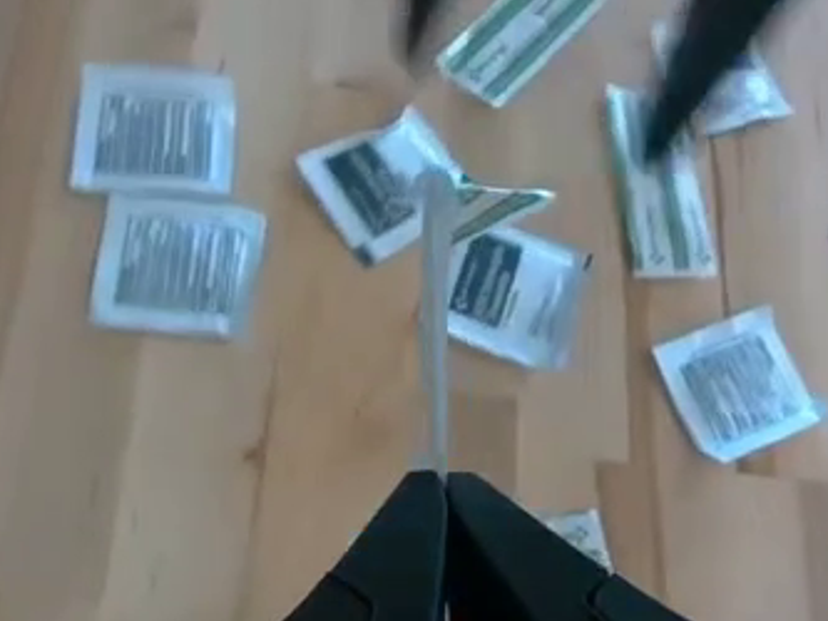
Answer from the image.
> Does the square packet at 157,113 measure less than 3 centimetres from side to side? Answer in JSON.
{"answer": false}
